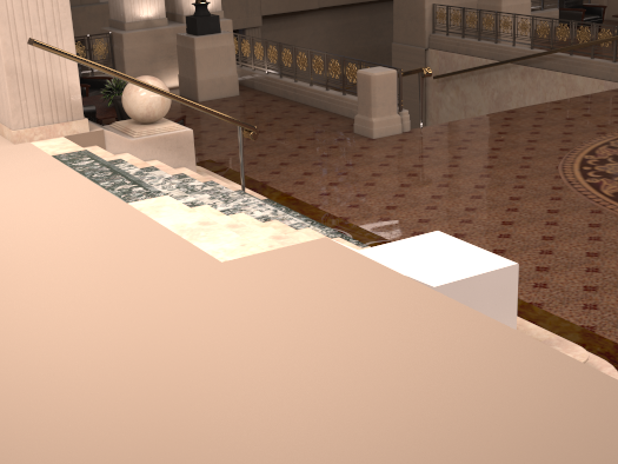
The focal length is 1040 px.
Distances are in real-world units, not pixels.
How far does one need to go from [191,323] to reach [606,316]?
3.61m

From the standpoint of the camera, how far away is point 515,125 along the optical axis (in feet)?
44.4

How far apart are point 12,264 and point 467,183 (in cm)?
591

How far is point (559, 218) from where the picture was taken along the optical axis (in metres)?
9.95

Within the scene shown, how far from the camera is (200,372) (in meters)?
4.97

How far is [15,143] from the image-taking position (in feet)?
31.6

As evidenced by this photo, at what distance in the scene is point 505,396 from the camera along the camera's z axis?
182 inches

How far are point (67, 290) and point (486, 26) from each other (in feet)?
44.2

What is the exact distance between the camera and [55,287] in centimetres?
612

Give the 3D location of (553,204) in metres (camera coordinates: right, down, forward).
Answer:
(2.41, -0.26, 10.36)

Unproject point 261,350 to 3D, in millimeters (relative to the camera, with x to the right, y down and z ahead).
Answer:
(-237, 596, 5183)

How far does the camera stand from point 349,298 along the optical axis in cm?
578

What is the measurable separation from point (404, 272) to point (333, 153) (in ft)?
20.4

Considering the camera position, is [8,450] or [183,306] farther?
[183,306]

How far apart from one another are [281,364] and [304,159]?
7.54 metres

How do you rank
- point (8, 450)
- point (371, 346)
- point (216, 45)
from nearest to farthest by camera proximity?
point (8, 450) → point (371, 346) → point (216, 45)

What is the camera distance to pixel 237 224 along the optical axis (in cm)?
756

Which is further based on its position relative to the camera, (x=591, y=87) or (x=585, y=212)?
(x=591, y=87)

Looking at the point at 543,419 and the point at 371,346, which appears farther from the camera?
the point at 371,346

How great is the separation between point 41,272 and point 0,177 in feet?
8.08

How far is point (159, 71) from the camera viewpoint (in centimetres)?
1685

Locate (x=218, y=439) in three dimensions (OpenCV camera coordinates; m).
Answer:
(-0.39, 0.88, 4.36)

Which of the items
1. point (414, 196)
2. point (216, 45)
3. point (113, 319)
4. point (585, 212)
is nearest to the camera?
point (113, 319)
